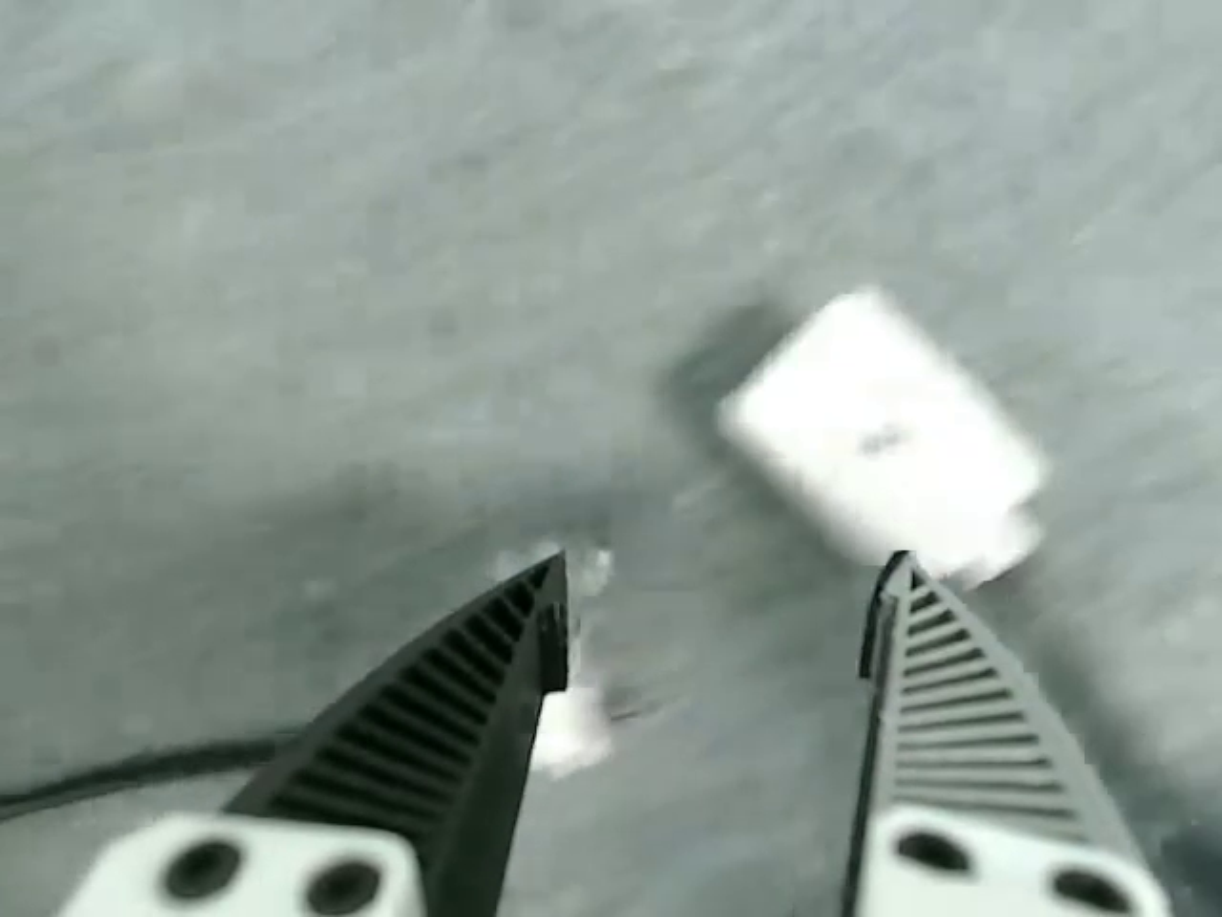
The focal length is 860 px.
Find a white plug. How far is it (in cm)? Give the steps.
Pixel: (867, 425)
Opposite edges: (784, 344), (1013, 566)
Span in the image = sqrt((1013 - 784)^2 + (566 - 344)^2) = 319 px
Physical span: about 6.1 cm
Depth = focal length * physical span / span in the image = 860 * 6.1 / 319 = 16.4 cm
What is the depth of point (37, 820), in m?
0.175
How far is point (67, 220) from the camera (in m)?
0.182
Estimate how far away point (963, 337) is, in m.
0.169
